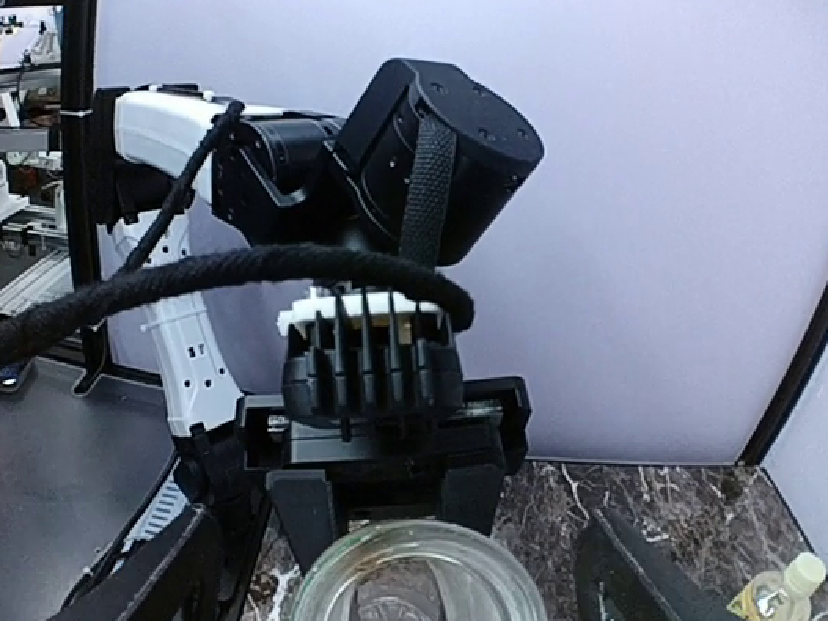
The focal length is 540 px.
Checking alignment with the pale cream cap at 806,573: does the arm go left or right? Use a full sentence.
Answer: Relative to the end effector, the pale cream cap at 806,573 falls on the right.
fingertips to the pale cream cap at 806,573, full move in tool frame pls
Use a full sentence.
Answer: In the end effector's own frame, reaching the pale cream cap at 806,573 takes a move of 0.290 m to the right, 0.223 m down and 0.082 m forward.
